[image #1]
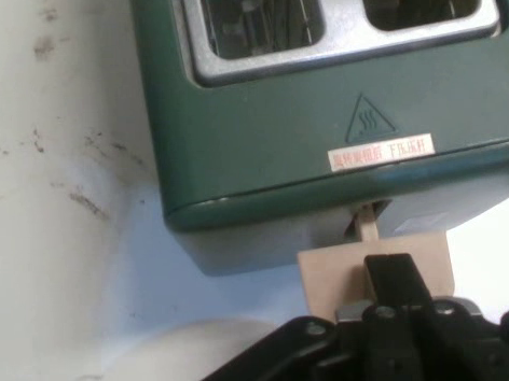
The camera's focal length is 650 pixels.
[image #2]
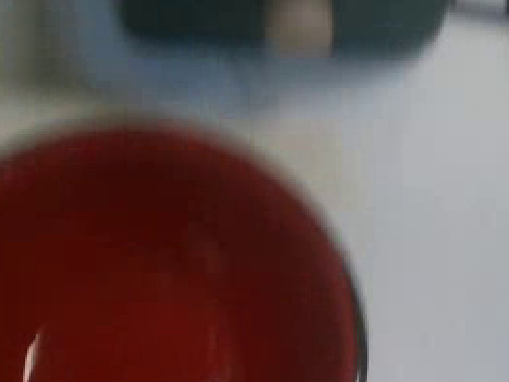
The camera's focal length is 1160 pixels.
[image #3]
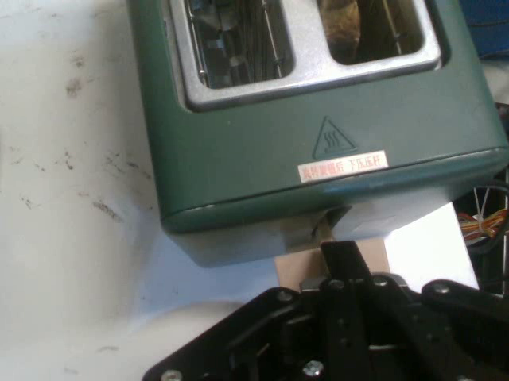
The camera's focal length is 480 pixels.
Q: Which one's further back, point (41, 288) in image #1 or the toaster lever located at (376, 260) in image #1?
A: The more distant is point (41, 288) in image #1.
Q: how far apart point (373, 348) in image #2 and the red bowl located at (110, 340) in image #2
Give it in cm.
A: 10.3 centimeters
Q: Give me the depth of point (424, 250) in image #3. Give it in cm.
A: It's 31.8 centimeters away.
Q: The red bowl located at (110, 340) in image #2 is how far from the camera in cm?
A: Looks like 43.3 centimeters.
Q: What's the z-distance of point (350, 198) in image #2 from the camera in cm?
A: Depth: 48.3 centimeters.
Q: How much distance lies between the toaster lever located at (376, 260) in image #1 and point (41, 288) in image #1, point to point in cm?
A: Looks like 21.8 centimeters.
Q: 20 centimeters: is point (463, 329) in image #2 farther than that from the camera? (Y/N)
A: Y
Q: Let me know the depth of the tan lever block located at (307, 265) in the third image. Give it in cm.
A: I'd say 18.7 centimeters.
